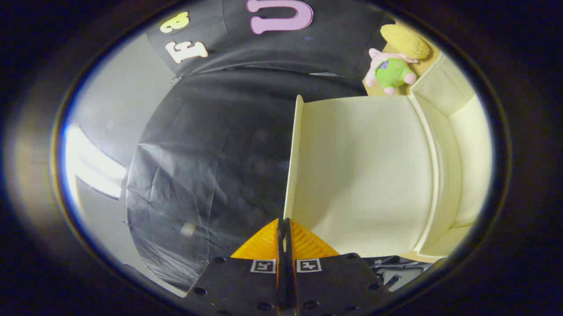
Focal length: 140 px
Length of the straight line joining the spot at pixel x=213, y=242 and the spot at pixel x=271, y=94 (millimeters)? 861 millimetres
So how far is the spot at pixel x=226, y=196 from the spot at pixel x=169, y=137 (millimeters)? 501 millimetres
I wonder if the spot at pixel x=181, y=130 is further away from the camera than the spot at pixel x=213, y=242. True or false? true
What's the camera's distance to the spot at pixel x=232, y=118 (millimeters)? 613 millimetres
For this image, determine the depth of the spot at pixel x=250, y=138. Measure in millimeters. 598 millimetres
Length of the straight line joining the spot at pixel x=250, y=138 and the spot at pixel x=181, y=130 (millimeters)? 403 millimetres
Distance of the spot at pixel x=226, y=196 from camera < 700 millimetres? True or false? true
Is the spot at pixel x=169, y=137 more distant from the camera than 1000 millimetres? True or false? false
